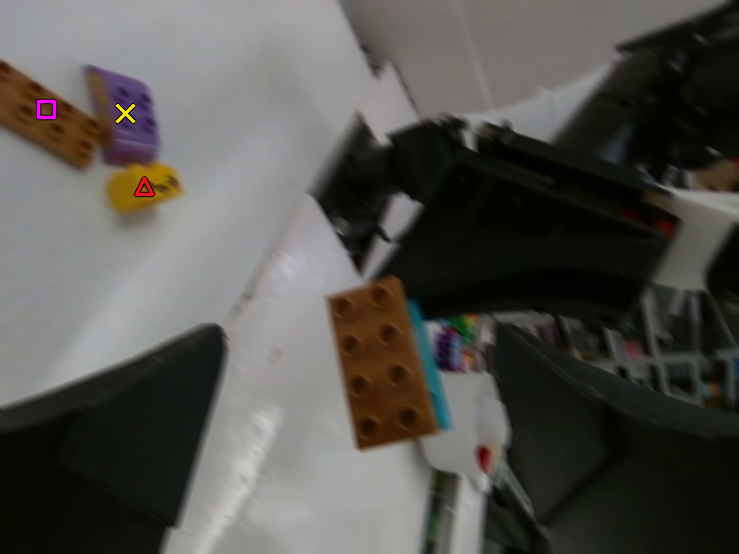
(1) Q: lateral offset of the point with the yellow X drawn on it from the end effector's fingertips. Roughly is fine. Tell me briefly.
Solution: Around 6 inches left.
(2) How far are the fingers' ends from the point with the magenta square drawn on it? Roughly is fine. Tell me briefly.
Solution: 9 inches away.
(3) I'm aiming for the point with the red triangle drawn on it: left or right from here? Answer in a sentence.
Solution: I'd say left.
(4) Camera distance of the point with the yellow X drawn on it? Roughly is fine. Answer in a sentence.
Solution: It's about 11 inches away.
